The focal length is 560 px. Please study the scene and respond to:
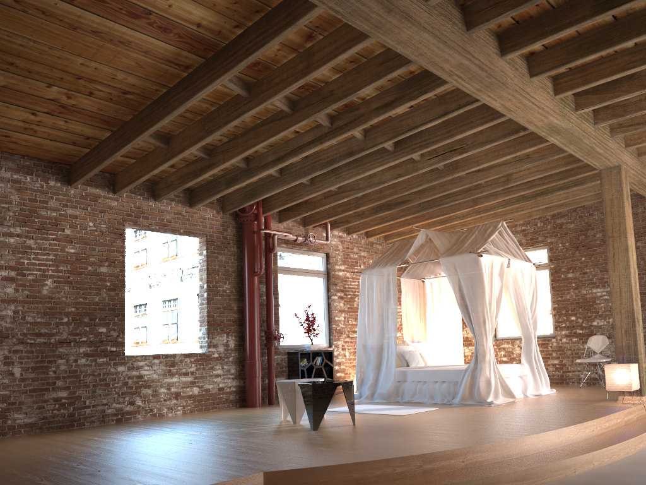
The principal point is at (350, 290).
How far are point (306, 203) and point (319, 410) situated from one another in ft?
14.5

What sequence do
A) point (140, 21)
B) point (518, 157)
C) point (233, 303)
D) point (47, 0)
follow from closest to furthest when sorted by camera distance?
point (47, 0), point (140, 21), point (518, 157), point (233, 303)

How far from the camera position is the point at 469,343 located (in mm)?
11813

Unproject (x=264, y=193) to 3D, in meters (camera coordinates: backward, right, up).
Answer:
(-8.23, -1.28, 1.44)

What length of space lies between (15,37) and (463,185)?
6.08m

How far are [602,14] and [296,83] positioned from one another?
8.63ft

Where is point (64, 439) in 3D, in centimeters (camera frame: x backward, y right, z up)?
(-598, -307, -160)

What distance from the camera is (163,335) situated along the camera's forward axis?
30248 mm

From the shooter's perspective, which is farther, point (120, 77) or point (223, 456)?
point (120, 77)

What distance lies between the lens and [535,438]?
4.99 meters

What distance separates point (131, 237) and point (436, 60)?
105 feet

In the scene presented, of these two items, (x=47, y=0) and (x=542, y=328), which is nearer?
(x=47, y=0)

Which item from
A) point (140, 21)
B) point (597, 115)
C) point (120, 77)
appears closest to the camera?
point (140, 21)

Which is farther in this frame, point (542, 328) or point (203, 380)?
point (542, 328)

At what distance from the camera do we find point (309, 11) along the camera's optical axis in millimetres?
4173

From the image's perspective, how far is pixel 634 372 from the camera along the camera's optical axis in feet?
22.9

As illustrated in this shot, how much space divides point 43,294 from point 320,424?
3794 mm

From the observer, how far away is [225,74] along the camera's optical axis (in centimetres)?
491

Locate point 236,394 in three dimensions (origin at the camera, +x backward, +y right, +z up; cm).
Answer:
(-879, -180, -164)

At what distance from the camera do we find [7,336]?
653 cm

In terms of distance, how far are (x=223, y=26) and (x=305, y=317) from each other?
6.12 m

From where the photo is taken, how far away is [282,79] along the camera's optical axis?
5.28m

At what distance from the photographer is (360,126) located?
6.19 metres
